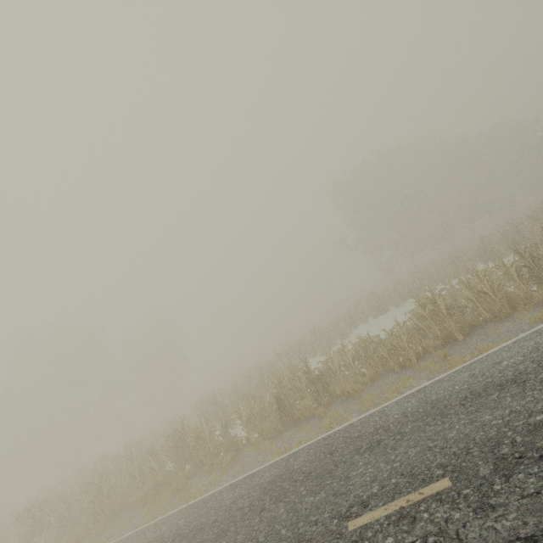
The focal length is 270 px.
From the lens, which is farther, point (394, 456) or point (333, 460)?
point (333, 460)

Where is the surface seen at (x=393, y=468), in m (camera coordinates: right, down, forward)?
(2.26, 3.67, 5.05)

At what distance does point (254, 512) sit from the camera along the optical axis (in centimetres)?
610

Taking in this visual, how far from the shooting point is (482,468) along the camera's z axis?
4055 millimetres

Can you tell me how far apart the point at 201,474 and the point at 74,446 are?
1337 inches

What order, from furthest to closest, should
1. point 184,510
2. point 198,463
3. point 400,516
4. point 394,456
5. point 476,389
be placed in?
point 198,463, point 184,510, point 476,389, point 394,456, point 400,516

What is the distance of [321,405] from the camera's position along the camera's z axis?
984 cm

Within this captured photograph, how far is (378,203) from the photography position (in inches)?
1372

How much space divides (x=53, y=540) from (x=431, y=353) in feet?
57.4

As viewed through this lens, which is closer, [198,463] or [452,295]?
[198,463]

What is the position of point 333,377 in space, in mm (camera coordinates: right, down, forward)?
(2670, 4559, 11625)

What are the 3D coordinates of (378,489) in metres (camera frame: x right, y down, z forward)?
(1.89, 3.83, 4.77)

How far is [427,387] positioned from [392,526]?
4187 millimetres

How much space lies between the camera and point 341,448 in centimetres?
670

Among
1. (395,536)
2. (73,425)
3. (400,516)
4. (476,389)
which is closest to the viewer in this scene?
(395,536)

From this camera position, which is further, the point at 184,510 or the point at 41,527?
the point at 41,527

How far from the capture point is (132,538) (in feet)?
27.3

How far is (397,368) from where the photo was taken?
9.80m
